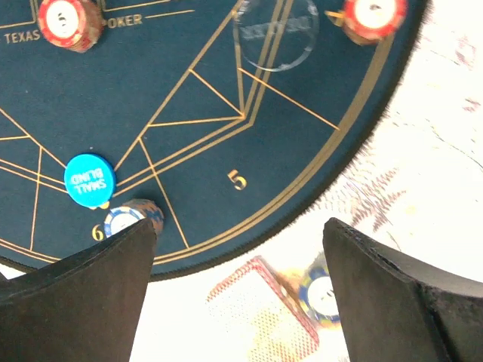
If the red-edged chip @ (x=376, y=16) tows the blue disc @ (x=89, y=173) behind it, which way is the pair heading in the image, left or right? right
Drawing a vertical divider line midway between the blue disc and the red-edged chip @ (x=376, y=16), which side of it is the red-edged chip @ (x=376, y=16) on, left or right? right
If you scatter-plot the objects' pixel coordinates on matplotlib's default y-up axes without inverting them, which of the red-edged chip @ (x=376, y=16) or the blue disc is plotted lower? the red-edged chip
